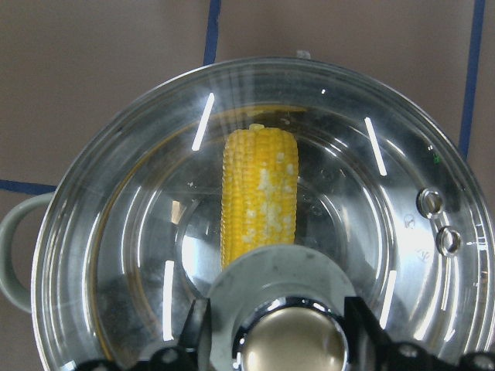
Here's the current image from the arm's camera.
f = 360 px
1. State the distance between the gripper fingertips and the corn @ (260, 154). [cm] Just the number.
10.1
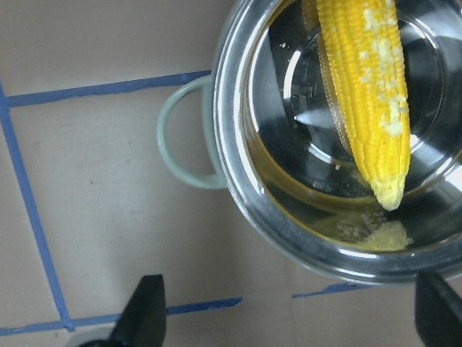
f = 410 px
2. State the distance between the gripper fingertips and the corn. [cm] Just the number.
16.2
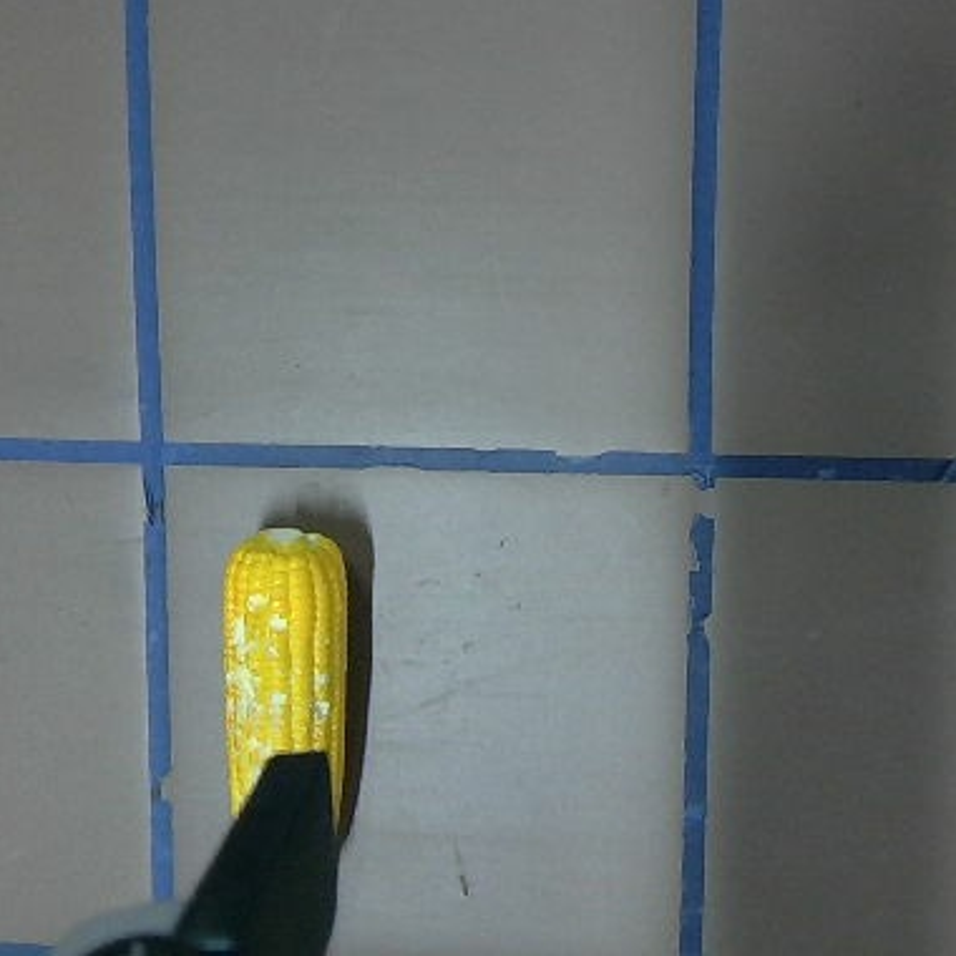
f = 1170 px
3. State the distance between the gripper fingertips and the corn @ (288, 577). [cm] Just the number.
33.5
